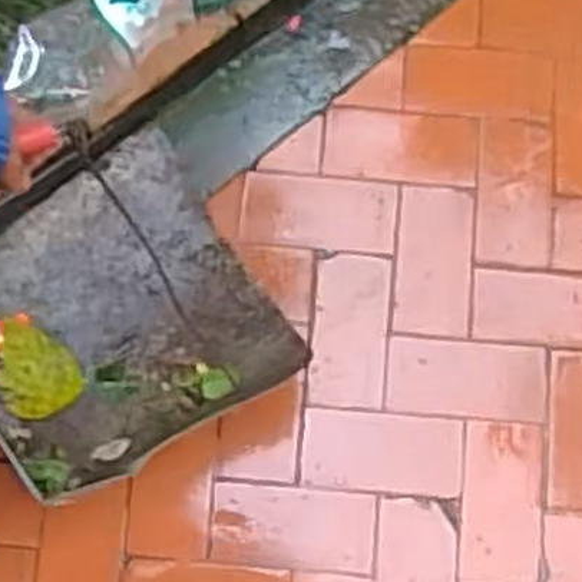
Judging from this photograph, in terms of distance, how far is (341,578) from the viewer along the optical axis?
117.8 centimetres

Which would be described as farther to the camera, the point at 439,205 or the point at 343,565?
the point at 439,205

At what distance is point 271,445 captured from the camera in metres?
1.22

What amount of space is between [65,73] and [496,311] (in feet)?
2.56

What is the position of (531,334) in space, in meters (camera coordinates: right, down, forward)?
(0.284, 0.052, 1.263)

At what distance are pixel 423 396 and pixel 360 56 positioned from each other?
429mm

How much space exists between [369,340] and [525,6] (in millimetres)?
470

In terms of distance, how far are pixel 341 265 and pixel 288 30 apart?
0.30 meters

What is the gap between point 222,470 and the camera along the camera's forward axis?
47.81 inches

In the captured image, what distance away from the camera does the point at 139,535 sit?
47.02 inches

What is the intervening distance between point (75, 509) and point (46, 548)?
5.3 centimetres

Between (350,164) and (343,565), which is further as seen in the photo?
(350,164)

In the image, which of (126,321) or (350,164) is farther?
(350,164)

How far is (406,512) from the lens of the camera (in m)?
1.20

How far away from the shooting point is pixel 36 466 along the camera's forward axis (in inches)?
44.01

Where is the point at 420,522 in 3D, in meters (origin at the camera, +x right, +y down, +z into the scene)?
(0.147, 0.263, 1.195)

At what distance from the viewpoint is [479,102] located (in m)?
1.34

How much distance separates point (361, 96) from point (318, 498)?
49.4 cm

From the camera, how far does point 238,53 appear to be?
1343 mm

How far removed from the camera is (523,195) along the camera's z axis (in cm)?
131.0

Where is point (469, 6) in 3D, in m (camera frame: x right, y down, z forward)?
(0.223, -0.355, 1.368)
